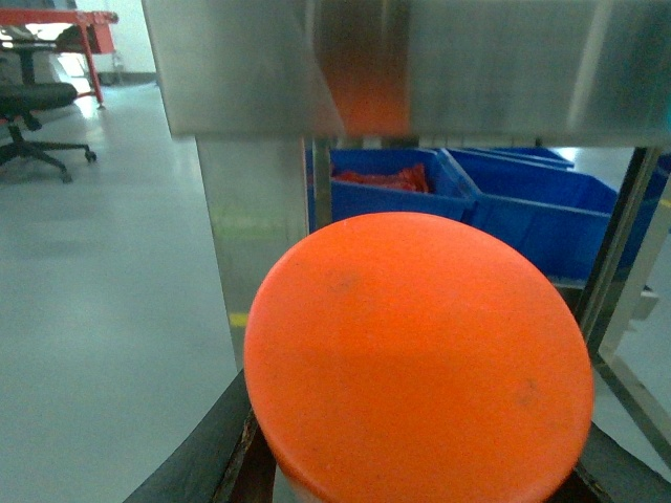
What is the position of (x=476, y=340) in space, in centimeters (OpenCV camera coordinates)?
(1.9, 1.1, 6.1)

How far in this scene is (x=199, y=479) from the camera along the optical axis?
61 mm

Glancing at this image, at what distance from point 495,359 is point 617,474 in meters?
0.026

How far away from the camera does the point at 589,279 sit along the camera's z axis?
2.965 feet

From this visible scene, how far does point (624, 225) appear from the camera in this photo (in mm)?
795

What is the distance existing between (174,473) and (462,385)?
4.4cm

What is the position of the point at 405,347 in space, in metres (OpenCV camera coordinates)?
(0.009, 0.012, 0.061)

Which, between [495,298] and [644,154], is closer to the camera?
[495,298]

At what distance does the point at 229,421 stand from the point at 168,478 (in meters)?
0.012

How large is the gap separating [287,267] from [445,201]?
2.739 feet

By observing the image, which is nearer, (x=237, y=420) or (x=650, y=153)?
(x=237, y=420)

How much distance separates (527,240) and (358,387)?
971mm

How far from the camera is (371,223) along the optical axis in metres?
0.068

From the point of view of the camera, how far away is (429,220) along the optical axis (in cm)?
6.9

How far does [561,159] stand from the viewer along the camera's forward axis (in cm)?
134.4

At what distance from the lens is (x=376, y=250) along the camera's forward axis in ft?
0.212

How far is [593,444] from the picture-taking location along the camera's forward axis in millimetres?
67

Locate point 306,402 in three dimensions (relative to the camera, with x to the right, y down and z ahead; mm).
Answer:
(-5, 21, 61)

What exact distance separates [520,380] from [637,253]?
859mm

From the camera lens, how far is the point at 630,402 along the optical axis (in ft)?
2.554

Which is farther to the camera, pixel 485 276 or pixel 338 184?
pixel 338 184
